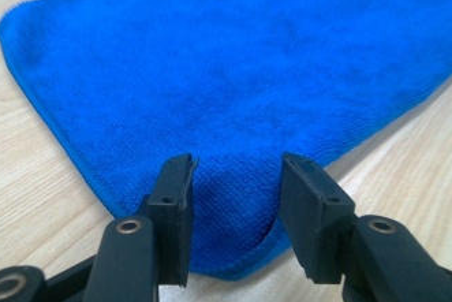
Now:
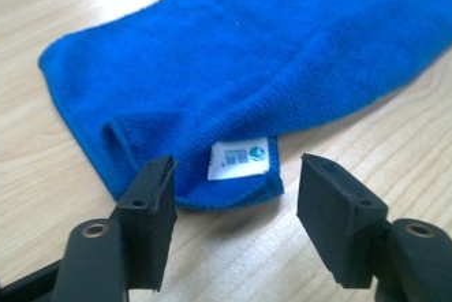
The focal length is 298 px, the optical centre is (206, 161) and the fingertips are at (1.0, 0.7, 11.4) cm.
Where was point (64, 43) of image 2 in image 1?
[20, 10]
